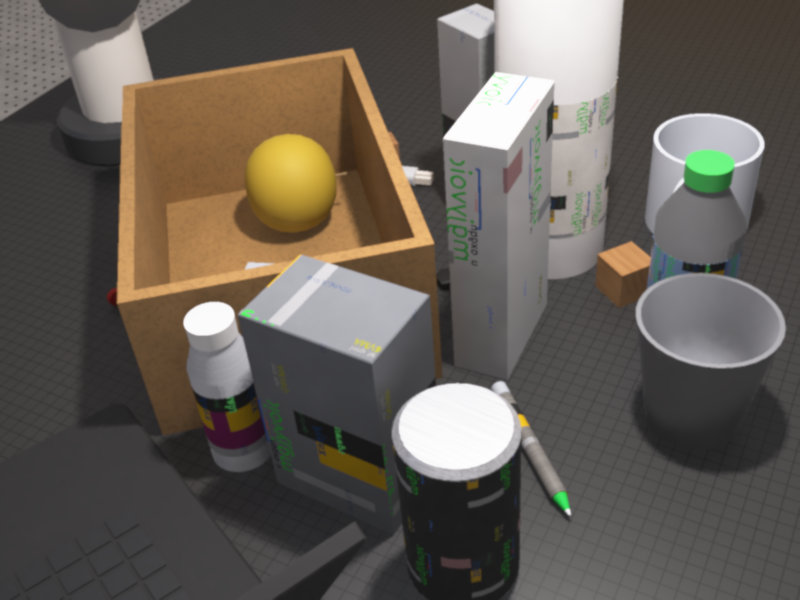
Question: Can you tell how far the box at [499, 220] is from the camera? Report lengths in centimetres.
Answer: 58.7 cm

Question: Can you tell how far the can at [459, 491] is from the camera? Report lengths in centimetres.
Answer: 46.5 cm

Question: Can you tell how far the block at [623, 273] is from the camera? Report lengths in centimetres.
Answer: 70.7 cm

Question: Can you tell how far the point at [76, 161] is from the camera? Report lengths in centimetres.
Answer: 95.5 cm

